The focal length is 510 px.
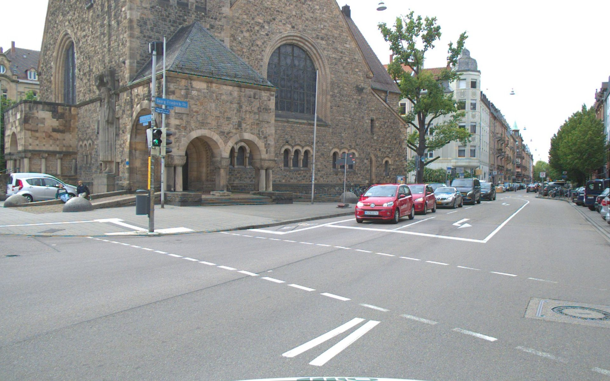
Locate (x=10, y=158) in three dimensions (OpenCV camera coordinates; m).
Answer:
(-24.00, -2.18, 41.04)

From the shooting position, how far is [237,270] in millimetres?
8836

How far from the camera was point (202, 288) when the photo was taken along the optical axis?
7282mm

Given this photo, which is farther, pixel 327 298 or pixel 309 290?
pixel 309 290

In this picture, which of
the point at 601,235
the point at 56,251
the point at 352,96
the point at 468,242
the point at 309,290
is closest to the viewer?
the point at 309,290

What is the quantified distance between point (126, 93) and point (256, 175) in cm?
933

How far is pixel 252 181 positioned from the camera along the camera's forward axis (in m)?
39.0

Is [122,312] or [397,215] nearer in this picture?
[122,312]

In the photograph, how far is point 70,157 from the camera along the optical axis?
39.2 meters

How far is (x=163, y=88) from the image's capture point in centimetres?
2425

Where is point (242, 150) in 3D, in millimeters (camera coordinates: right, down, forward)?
(-5139, -2653, 38874)

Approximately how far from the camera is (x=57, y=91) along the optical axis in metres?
44.3

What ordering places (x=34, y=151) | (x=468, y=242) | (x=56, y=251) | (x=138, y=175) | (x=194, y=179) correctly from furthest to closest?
(x=34, y=151), (x=194, y=179), (x=138, y=175), (x=468, y=242), (x=56, y=251)

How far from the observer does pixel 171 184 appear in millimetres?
27364

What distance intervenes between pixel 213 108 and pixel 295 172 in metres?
13.9

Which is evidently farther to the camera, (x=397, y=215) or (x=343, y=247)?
(x=397, y=215)

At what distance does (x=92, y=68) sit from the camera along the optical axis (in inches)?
1439

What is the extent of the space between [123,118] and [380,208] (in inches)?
774

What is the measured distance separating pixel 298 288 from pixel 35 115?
36.3 metres

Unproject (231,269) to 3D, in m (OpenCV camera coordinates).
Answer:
(-1.38, 1.37, 9.02)

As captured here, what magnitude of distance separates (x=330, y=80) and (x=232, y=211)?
75.5 feet

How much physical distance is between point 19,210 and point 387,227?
64.6ft

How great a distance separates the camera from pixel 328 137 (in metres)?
44.1
